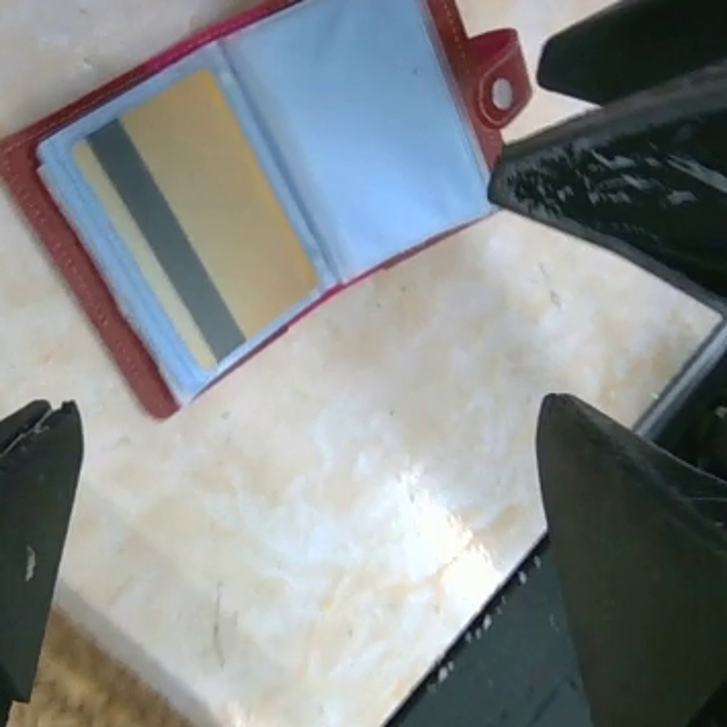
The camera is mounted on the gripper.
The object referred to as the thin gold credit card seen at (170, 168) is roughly 8.4 cm long.
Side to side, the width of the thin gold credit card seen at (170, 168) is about 5.2 cm.
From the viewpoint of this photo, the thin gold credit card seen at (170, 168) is 28.1 cm away.
